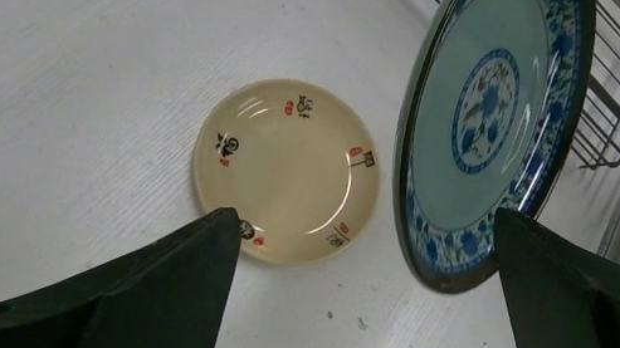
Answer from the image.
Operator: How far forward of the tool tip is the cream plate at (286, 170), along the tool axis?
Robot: ~16.6 centimetres
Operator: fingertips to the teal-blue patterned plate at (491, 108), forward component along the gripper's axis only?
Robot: ~7.1 centimetres
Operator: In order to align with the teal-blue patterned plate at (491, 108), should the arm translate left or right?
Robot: Right
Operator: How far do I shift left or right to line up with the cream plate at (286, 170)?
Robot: Left 7.1 centimetres
